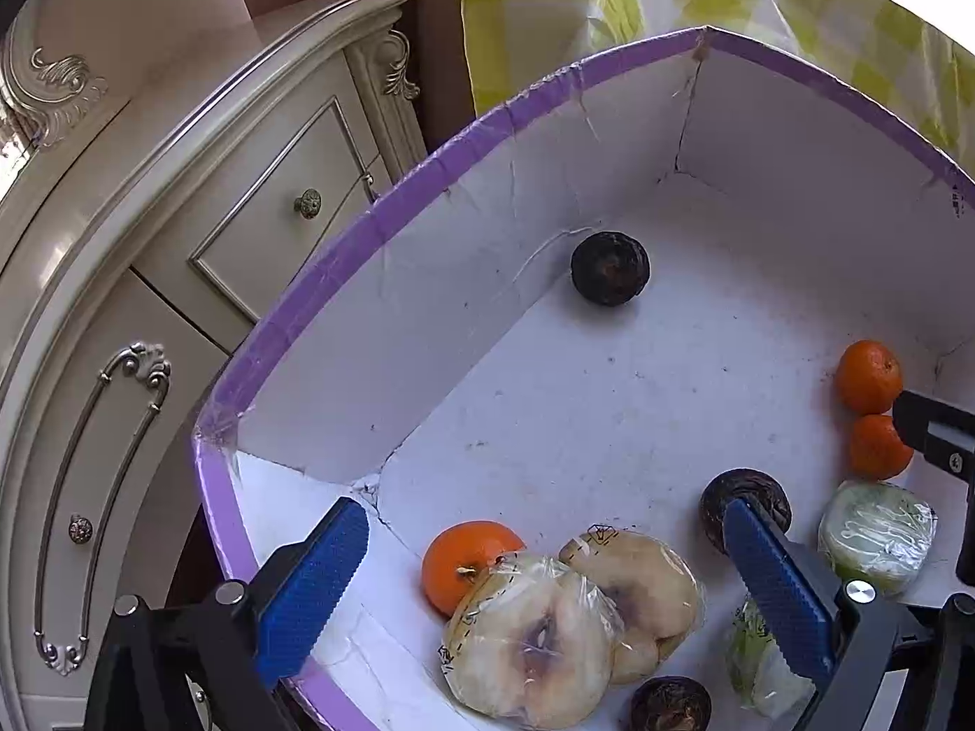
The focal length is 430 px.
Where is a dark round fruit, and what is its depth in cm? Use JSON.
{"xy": [608, 262], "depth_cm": 21.7}
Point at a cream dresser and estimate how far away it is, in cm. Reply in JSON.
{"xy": [216, 152], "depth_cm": 20.8}
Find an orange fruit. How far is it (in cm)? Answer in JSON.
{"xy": [465, 550], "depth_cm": 15.6}
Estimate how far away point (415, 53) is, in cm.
36.8
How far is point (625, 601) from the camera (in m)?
0.15
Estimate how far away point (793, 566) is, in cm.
7.3
